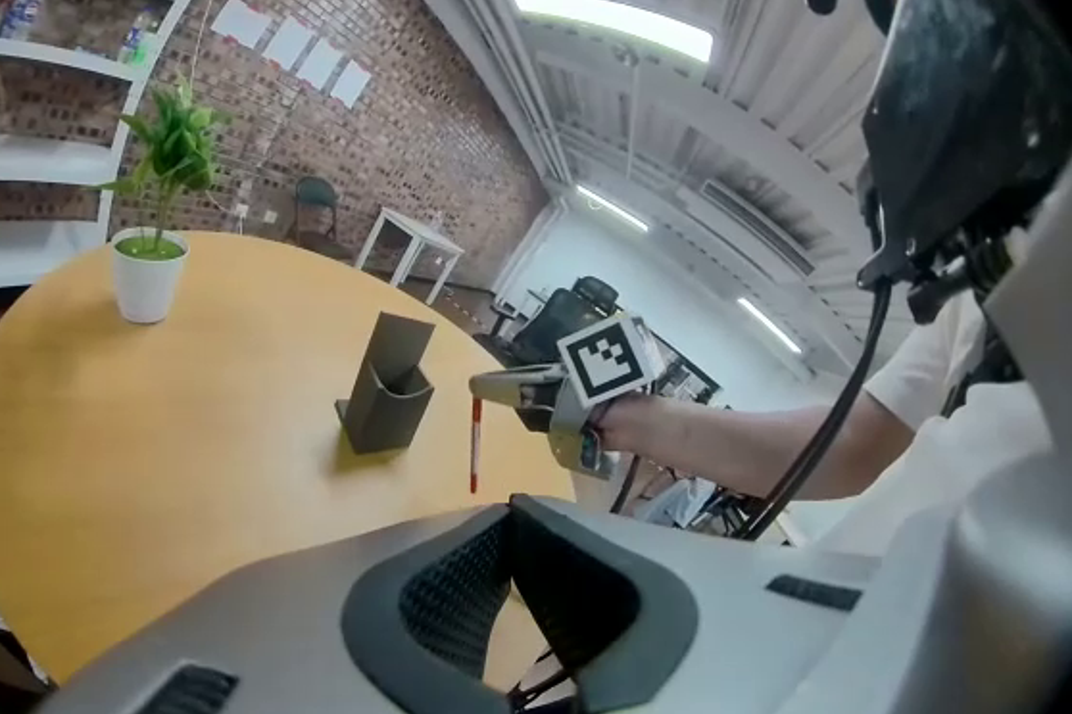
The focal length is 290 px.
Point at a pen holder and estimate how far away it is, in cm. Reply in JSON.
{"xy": [396, 369], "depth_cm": 35.2}
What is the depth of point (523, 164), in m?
3.777
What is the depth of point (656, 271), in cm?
424.9
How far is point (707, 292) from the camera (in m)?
3.921
